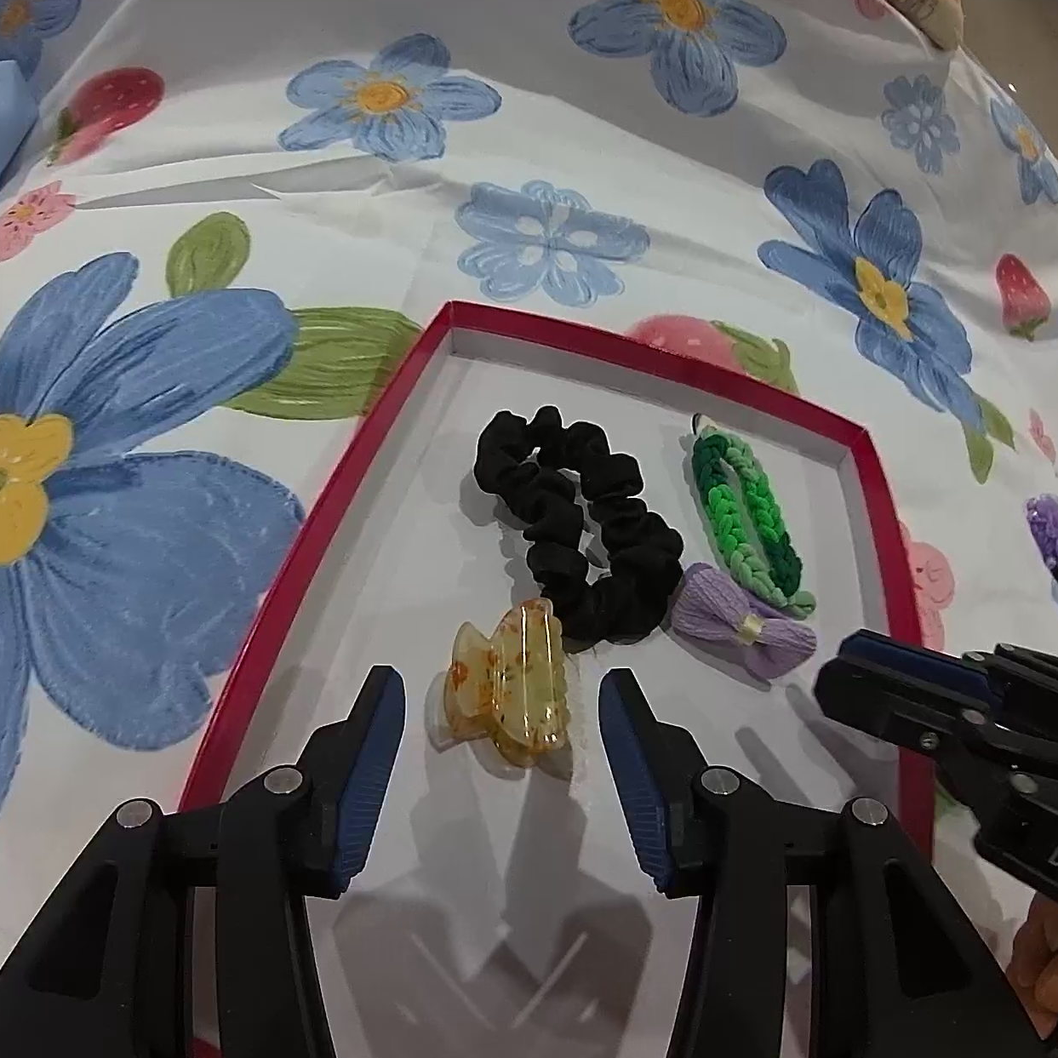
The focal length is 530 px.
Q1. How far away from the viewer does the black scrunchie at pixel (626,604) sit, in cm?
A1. 16.1 cm

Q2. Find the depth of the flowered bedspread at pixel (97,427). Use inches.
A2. 6.3 in

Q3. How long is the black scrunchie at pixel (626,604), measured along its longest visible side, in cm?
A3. 8.3 cm

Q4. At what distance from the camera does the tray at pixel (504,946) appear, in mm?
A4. 111 mm

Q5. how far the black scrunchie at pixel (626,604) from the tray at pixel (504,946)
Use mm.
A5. 109 mm

